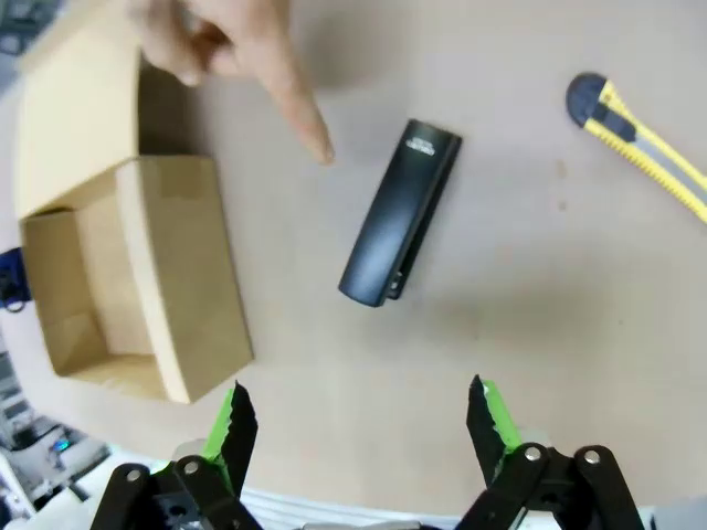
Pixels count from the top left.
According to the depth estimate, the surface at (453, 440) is 11 in from the camera.
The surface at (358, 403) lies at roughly 12 in from the camera.
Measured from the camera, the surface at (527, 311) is 10 in away.
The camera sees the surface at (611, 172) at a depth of 8 in.
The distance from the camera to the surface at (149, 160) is 10 in.
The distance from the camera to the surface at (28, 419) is 63 in.
